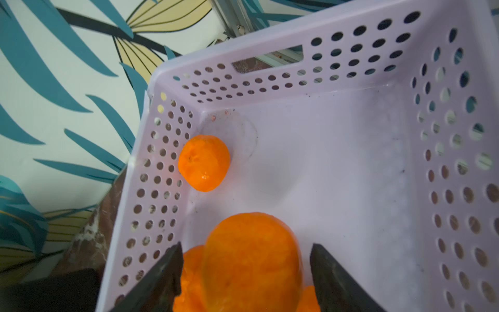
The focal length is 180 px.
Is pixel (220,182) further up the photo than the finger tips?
yes
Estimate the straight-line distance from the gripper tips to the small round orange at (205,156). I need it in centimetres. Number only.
11.4
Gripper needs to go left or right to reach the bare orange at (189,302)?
left
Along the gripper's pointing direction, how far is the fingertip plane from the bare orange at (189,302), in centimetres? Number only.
1.2
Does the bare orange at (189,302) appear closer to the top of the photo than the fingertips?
no
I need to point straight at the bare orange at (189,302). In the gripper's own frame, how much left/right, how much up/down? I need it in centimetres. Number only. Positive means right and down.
[-4.5, 7.3]
